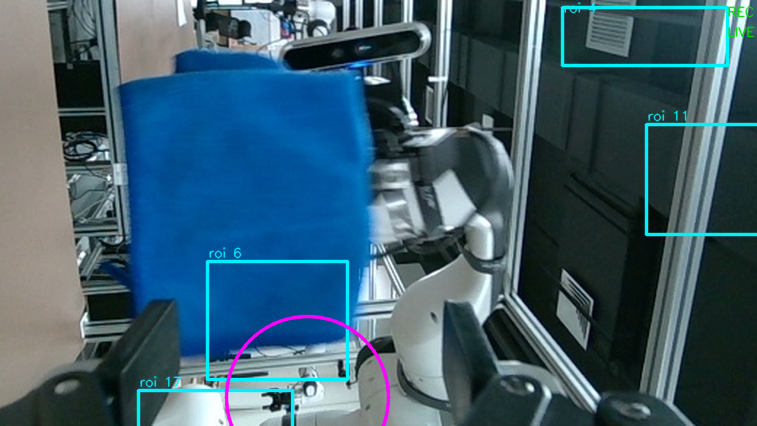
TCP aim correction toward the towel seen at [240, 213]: 28 mm left and 28 mm up
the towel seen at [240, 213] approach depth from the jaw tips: 43 mm
